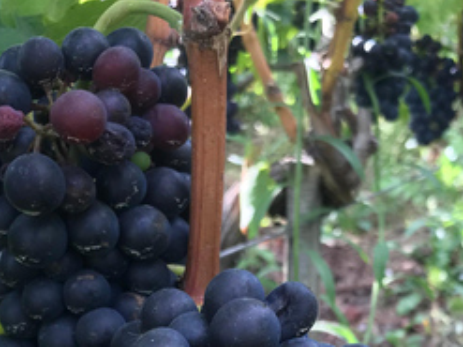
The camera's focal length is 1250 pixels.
The span of the single grape berry seen at [34, 184] from edge to edge is 16 mm.
The estimated depth of the single grape berry seen at [34, 184] from the camera is 330 mm.
